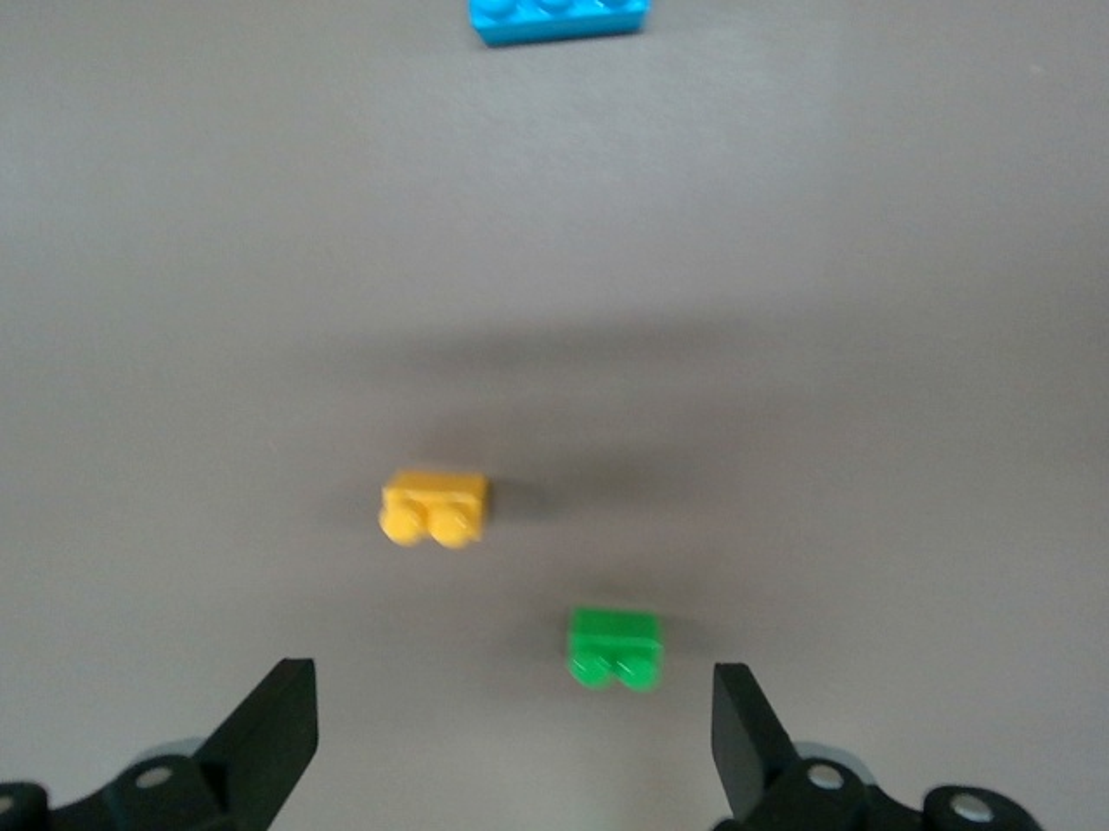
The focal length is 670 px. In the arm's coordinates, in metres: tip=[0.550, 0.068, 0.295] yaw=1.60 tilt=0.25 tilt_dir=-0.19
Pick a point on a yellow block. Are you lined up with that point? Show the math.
Yellow block: at (425, 502)
Going straight down, the gripper lands at: (569, 367)
Gap right in the image ≈ -0.094 m
Gap up in the image ≈ -0.081 m
Image right, in the arm's axes = (cos(yaw), sin(yaw)) = (cos(1.60), sin(1.60)) = (-0.029, 1.000)
Image up, in the arm's axes = (-sin(yaw), cos(yaw)) = (-1.000, -0.029)
Move = gap right × image right + gap up × image up = -0.094 × (-0.029, 1.000) + (-0.081) × (-1.000, -0.029) = (0.084, -0.092) m
New position = tip + move = (0.550, 0.068) + (0.084, -0.092) = (0.634, -0.024) m
Length of the move = √(0.084² + (-0.092)²) = 0.125 m
Lined up (within 0.02 m)? 0.125 ≥ 0.02, so no
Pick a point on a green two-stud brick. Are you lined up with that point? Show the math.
Green two-stud brick: at (614, 644)
Going straight down, the gripper lands at: (569, 367)
Gap right in the image ≈ 0.031 m
Gap up in the image ≈ -0.190 m
Image right, in the arm's axes = (cos(yaw), sin(yaw)) = (cos(1.60), sin(1.60)) = (-0.029, 1.000)
Image up, in the arm's axes = (-sin(yaw), cos(yaw)) = (-1.000, -0.029)
Move = gap right × image right + gap up × image up = 0.031 × (-0.029, 1.000) + (-0.190) × (-1.000, -0.029) = (0.189, 0.037) m
New position = tip + move = (0.550, 0.068) + (0.189, 0.037) = (0.739, 0.105) m
Length of the move = √(0.189² + 0.037²) = 0.193 m
Lined up (within 0.02 m)? 0.193 ≥ 0.02, so no
